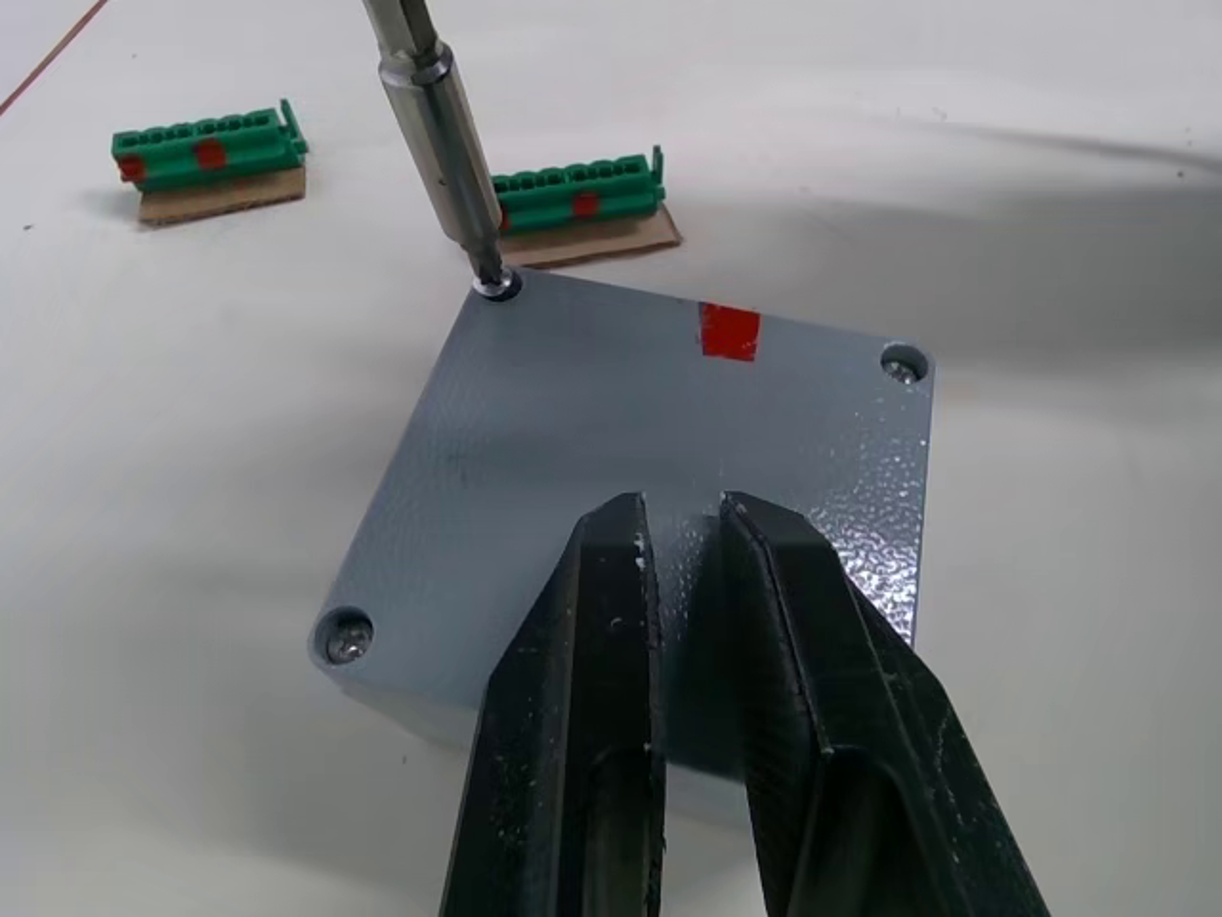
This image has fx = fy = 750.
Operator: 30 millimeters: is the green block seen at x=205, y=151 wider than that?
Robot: No.
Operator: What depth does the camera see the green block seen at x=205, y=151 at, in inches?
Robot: 7.9 inches.
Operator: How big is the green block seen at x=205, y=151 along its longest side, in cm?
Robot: 4.8 centimeters.
